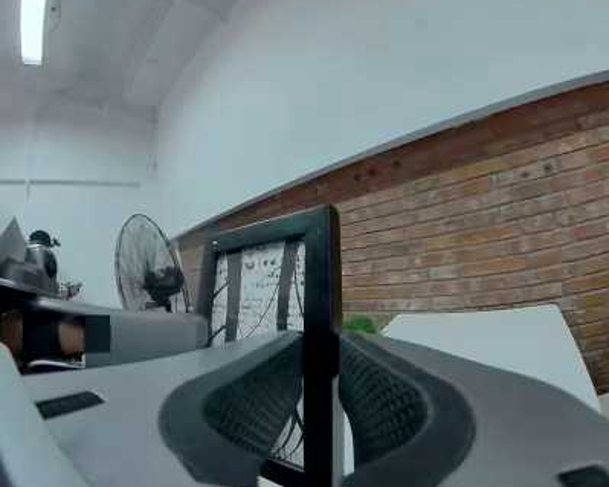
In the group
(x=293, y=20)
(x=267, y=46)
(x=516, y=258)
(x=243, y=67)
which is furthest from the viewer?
(x=243, y=67)

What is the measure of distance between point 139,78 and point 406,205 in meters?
2.910

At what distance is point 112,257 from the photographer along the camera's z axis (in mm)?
2196

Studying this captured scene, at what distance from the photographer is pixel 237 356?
0.085 m

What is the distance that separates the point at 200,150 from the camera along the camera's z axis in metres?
1.684

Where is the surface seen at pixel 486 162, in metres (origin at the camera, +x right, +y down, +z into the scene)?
(0.626, -0.270, 0.638)

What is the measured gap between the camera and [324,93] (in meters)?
0.889

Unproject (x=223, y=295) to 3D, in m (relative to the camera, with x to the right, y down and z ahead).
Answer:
(-0.053, 0.034, 0.149)

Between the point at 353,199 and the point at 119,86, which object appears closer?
the point at 353,199

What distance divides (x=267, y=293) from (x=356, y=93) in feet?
3.044

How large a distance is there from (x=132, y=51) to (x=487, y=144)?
2.874 meters

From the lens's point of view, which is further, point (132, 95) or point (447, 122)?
point (132, 95)

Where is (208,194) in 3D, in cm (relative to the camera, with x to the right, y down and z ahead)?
(-72.2, -35.6, 165.3)

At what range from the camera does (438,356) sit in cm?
8.0

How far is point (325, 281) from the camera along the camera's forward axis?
0.388 feet

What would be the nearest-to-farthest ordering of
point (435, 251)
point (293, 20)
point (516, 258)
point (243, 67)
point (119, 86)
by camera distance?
point (516, 258) → point (435, 251) → point (293, 20) → point (243, 67) → point (119, 86)

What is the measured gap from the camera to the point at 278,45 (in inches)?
40.71

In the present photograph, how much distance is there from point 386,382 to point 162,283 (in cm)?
139.9

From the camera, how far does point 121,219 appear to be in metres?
2.287

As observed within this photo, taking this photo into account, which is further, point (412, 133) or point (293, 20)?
point (293, 20)

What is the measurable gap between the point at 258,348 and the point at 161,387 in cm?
4.2

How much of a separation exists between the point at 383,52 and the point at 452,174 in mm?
540

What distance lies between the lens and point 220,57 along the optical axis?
1434 mm
